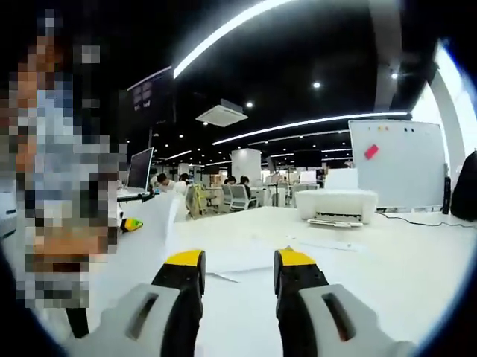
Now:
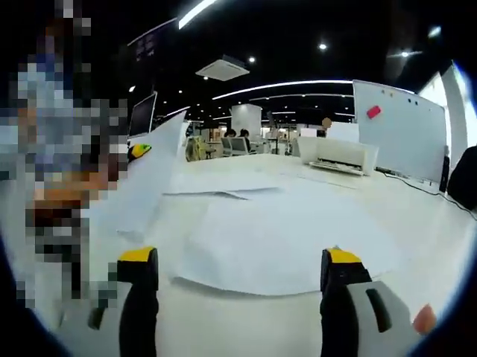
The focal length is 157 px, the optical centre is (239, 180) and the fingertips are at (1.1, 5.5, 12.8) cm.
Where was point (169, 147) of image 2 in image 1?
[159, 229]
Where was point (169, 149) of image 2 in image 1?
[158, 231]
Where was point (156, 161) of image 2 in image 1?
[146, 240]
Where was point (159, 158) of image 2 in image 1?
[149, 237]
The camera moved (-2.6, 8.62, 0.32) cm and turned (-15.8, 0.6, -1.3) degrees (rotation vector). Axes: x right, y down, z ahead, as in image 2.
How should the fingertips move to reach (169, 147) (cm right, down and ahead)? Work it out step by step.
Match in image 1: (159, 229)
Lens distortion: too large to triangulate
Estimated depth ≈ 29.9 cm
Right of the camera ≈ -14.5 cm
Down from the camera ≈ -6.8 cm
Offset = (right, down, depth) − fingertips = (-14.5, -6.8, 29.9) − (1.1, 5.5, 12.8) = (-15.6, -12.3, 17.1) cm
Between the fingers? no
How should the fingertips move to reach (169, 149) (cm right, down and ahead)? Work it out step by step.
Match in image 1: (158, 231)
Lens distortion: too large to triangulate
Estimated depth ≈ 29.7 cm
Right of the camera ≈ -14.4 cm
Down from the camera ≈ -6.5 cm
Offset = (right, down, depth) − fingertips = (-14.4, -6.5, 29.7) − (1.1, 5.5, 12.8) = (-15.5, -12.0, 16.9) cm
Between the fingers? no
